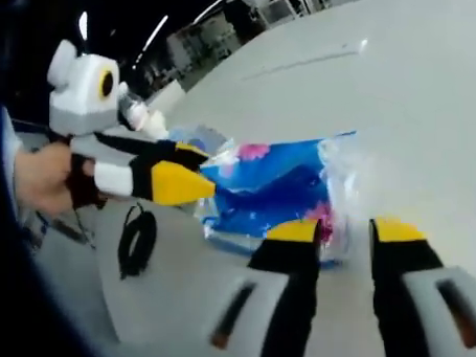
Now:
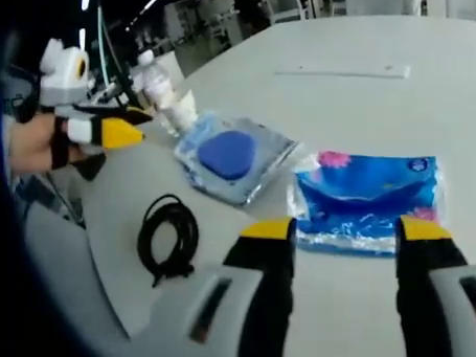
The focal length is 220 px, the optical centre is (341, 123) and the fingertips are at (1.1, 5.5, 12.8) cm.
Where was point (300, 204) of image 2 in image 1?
[208, 201]
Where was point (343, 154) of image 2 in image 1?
[263, 145]
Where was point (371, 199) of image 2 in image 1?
[257, 189]
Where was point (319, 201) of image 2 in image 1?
[225, 197]
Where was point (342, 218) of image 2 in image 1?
[246, 212]
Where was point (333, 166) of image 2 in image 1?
[248, 159]
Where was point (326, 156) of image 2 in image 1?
[245, 149]
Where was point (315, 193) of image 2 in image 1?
[219, 187]
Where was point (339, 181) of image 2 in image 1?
[249, 174]
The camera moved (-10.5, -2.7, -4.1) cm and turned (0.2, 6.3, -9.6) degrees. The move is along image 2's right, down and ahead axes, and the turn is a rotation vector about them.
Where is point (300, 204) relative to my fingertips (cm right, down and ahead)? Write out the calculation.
Match in image 1: (208, 201)
Lens distortion: too large to triangulate
Depth by eye ≈ 18.6 cm
Right of the camera ≈ -3.7 cm
Down from the camera ≈ 7.4 cm
From the fingertips = (right, down, depth) − fingertips = (-3.7, 7.4, 18.6) − (1.1, 5.5, 12.8) = (-4.8, 1.9, 5.8) cm
If I closed now, would that point be between the fingertips? no
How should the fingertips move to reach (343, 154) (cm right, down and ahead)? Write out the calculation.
Match in image 1: (263, 145)
Lens distortion: small
Without the rotation = (263, 145) rotated by (-0.2, -6.3, 9.6) degrees = (232, 131)
Shift in x = 232 − 343 = -111 px
Pixels from centre = 232 − 341 = -109 px
Depth = (focal length × move right − pixels from centre × move ahead) ÷ shift = (220 × (-10.5) − (-109) × (-4.1)) ÷ (-111) = (-2310 − 446.9) ÷ (-111) = -2756.9 ÷ (-111) = 24.8 cm
Right of the camera = (x − centre x) × depth ÷ focal length = (343 − 341) × 24.8 ÷ 220 = 0.2 cm
Down from the camera = (y − centre y) × depth ÷ focal length = (154 − 123) × 24.8 ÷ 220 = 3.5 cm
From the fingertips = (right, down, depth) − fingertips = (0.2, 3.5, 24.8) − (1.1, 5.5, 12.8) = (-0.9, -2.0, 12.0) cm
If I closed now, would that point be between the fingertips? no
